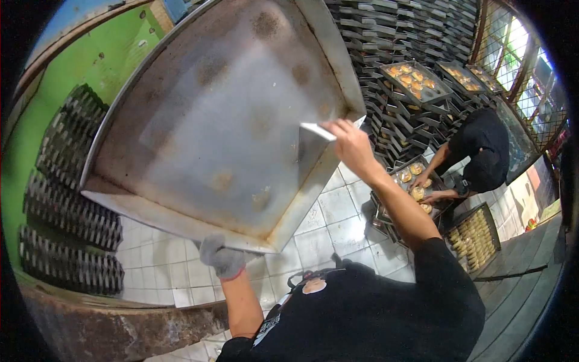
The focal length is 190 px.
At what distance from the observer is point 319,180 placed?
475 millimetres

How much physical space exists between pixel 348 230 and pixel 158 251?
2.157 meters

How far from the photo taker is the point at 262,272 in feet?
4.945

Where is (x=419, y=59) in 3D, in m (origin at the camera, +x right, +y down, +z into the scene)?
(1.317, -1.250, 1.234)

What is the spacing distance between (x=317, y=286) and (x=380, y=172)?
286mm

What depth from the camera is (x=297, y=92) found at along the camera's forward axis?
35.6 centimetres

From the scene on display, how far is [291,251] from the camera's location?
145.8cm

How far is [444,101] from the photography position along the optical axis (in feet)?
3.055

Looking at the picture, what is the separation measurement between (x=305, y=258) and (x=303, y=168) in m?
1.232

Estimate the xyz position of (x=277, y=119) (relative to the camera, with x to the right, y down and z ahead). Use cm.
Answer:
(-2.3, -12.6, 35.1)

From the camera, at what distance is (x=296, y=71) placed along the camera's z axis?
331mm

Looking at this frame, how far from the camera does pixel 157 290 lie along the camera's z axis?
1.568 m

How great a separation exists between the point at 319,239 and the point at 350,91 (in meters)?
1.293

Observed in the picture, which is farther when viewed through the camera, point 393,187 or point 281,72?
point 393,187

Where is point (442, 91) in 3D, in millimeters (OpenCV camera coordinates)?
(1161, -699, 930)

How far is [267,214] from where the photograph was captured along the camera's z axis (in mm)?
442

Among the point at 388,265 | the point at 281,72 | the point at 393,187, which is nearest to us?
the point at 281,72

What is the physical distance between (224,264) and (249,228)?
0.130 meters

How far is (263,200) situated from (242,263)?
147 millimetres

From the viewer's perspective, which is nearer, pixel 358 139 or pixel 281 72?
pixel 281 72

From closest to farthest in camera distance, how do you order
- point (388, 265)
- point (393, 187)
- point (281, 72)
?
point (281, 72) < point (393, 187) < point (388, 265)

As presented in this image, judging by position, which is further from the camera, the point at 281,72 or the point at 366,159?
the point at 366,159

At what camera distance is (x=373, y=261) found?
1.325m
